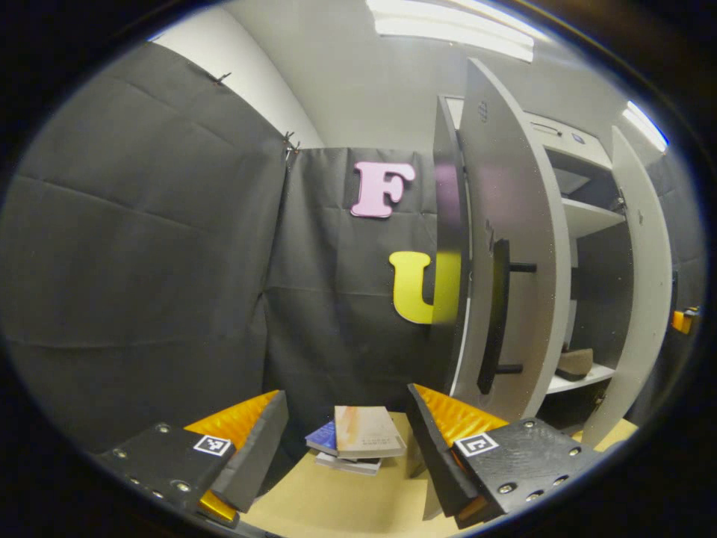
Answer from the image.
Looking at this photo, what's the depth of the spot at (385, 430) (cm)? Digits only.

53.8

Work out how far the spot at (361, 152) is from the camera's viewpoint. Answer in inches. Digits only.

45.8

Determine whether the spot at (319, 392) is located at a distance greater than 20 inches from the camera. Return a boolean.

True

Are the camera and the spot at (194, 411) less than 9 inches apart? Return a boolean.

False

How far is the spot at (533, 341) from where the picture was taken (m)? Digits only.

0.159

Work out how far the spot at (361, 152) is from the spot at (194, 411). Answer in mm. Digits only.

1519

